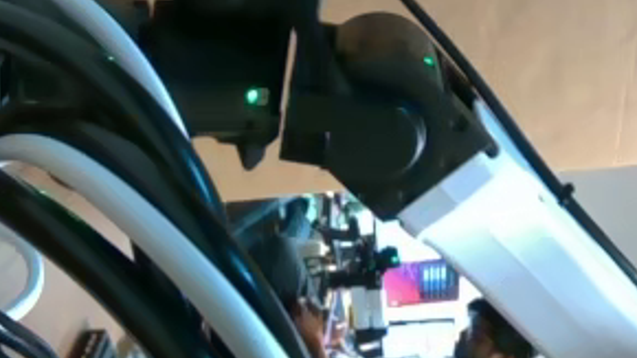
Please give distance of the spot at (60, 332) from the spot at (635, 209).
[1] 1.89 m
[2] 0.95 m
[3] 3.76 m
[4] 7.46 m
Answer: 3
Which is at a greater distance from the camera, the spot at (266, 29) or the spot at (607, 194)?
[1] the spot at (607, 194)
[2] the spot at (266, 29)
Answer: 1
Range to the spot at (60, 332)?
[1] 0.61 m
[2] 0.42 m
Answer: 1
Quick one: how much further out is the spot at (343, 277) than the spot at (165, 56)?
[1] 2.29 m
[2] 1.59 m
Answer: 1
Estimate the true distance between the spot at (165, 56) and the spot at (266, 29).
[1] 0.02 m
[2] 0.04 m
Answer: 2
